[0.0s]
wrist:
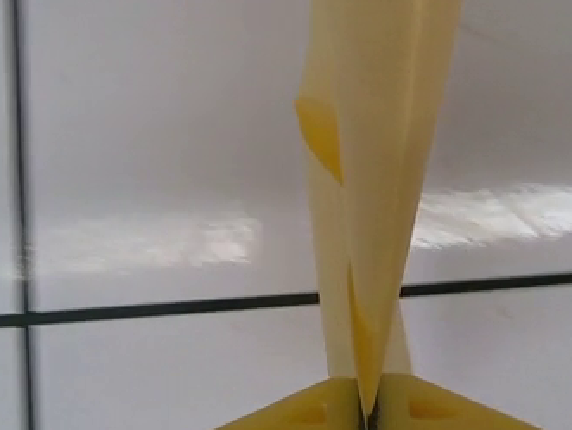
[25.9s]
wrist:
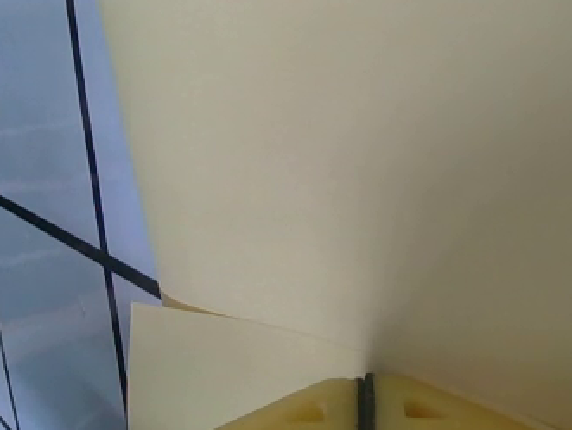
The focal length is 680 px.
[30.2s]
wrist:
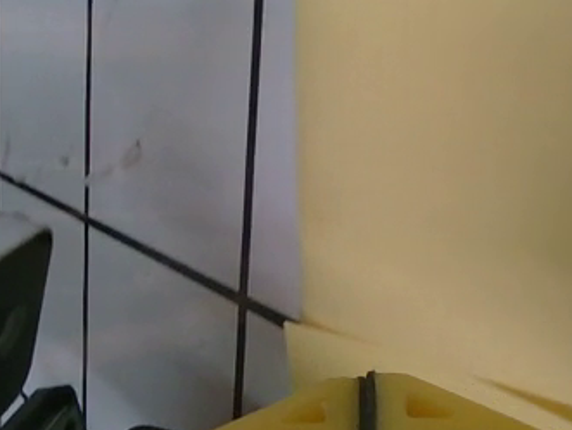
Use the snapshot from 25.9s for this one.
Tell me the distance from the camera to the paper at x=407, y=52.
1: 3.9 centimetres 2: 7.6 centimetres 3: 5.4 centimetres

2

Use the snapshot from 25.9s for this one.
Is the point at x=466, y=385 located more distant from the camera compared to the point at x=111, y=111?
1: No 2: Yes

1

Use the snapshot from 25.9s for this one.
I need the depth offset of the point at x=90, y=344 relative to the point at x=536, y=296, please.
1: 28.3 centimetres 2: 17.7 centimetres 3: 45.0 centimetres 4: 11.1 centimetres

4

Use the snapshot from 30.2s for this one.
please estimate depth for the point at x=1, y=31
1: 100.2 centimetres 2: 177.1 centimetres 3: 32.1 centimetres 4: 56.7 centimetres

3

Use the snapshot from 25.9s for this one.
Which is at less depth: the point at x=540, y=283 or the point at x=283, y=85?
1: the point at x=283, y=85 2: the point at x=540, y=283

2

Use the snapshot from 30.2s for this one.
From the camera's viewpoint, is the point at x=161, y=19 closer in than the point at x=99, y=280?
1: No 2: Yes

2

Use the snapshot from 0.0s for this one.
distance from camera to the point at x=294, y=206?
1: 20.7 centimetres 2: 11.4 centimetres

1

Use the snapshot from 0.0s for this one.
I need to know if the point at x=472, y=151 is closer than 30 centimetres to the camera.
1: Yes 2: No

1

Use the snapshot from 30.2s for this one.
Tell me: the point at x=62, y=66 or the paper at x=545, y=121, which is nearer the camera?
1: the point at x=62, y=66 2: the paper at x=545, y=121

2

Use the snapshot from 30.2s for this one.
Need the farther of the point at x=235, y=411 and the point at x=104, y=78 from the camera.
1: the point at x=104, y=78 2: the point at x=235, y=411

1

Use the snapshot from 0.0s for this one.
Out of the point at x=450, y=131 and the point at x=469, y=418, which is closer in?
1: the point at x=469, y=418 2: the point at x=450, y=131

1

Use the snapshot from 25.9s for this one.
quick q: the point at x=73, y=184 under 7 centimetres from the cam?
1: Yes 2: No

2

